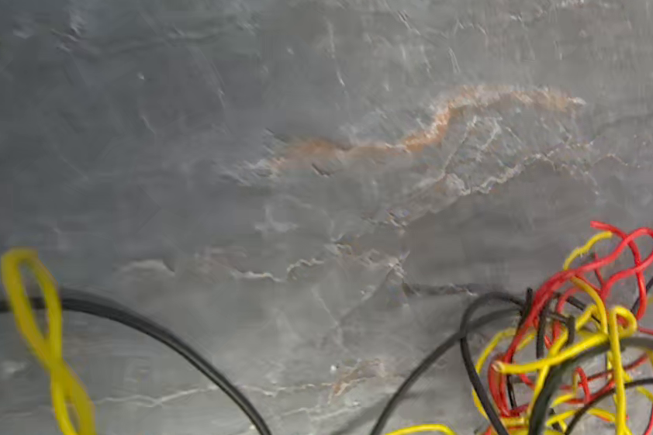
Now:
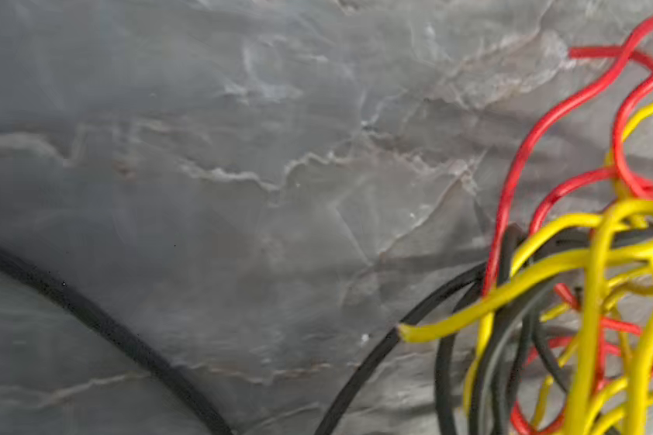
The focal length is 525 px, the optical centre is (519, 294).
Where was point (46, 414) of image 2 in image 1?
[155, 411]
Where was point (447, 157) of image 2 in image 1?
[385, 256]
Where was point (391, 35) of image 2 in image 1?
[350, 187]
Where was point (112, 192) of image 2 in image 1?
[194, 288]
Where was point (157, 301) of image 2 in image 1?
[215, 347]
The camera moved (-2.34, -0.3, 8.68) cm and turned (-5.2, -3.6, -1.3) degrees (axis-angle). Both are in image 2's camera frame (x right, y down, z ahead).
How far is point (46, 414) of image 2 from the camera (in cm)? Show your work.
Same point in image 1: (155, 411)
Lens distortion: small, but non-square pixels can throw off triangulation
Estimated depth ≈ 9.4 cm
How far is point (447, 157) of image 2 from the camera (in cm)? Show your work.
Same point in image 1: (385, 256)
Lens distortion: small, but non-square pixels can throw off triangulation
Estimated depth ≈ 13.7 cm
